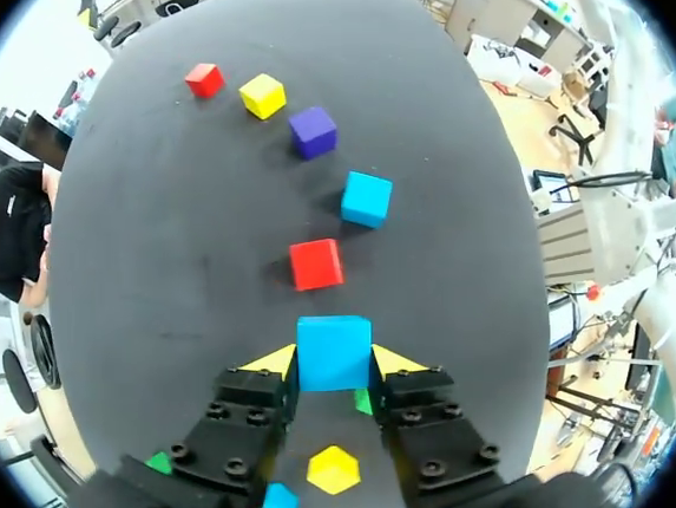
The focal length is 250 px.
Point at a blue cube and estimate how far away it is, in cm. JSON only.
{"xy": [334, 344], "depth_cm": 9.9}
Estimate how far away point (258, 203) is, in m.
0.202
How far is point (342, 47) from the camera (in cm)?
23.3
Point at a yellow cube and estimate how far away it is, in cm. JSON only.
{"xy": [263, 95], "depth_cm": 18.5}
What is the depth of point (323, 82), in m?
0.223
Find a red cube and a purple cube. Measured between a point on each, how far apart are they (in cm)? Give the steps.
Red cube: pixel (315, 260), depth ≈ 16.5 cm
Purple cube: pixel (315, 131), depth ≈ 17.9 cm
Offset across the image ≈ 10.1 cm
Depth offset = 17.9 − 16.5 = 1.4 cm
Total distance = √(offset across the image² + depth offset²) = √(10.1² + 1.4²) = 10.2 cm
